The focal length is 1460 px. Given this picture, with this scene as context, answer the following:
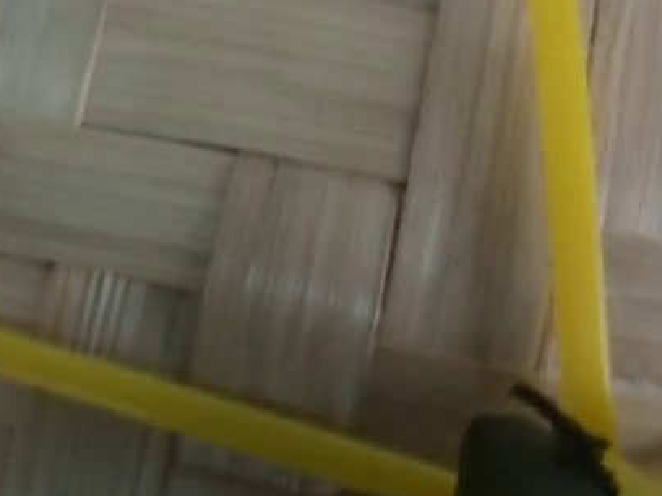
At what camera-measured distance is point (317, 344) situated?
126mm

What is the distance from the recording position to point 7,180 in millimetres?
126

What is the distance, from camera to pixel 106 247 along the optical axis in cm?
12.6

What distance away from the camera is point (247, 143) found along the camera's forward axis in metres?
0.128

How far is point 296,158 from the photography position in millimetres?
128

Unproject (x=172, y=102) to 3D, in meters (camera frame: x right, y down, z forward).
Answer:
(-0.014, -0.013, 0.128)

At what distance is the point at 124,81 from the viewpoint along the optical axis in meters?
0.128

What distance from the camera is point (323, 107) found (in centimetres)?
12.9

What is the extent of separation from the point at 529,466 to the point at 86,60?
51 millimetres

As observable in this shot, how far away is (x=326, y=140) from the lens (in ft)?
0.421

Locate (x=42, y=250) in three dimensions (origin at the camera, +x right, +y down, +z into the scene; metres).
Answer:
(-0.025, 0.000, 0.126)

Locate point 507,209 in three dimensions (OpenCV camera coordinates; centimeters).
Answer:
(1.5, -0.3, 12.9)

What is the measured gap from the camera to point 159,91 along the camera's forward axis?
0.128 metres
